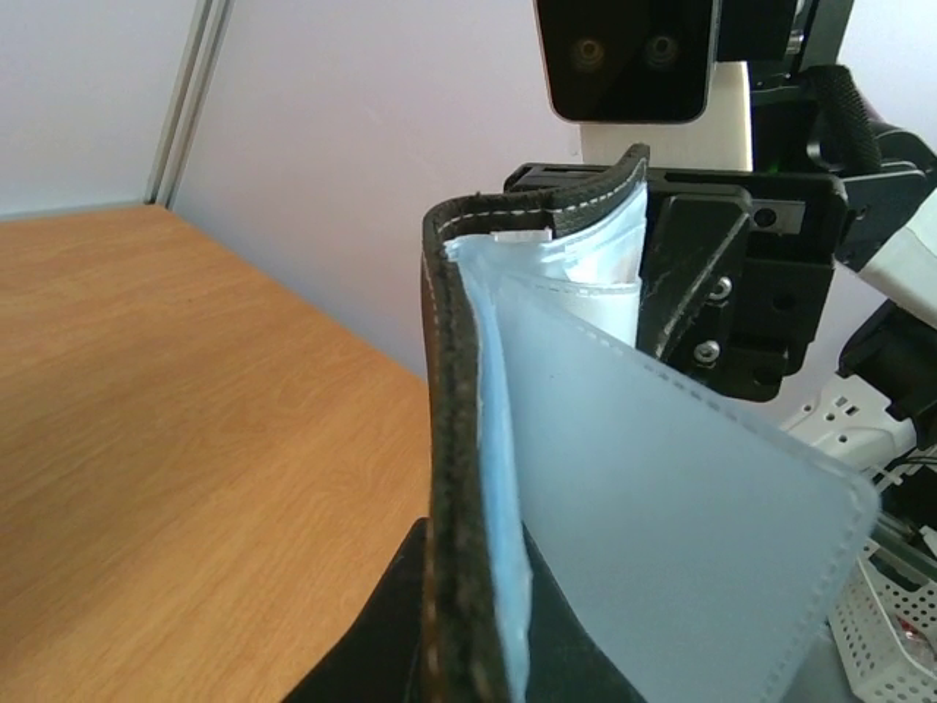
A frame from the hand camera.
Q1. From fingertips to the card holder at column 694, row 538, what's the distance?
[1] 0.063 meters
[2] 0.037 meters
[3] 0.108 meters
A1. 2

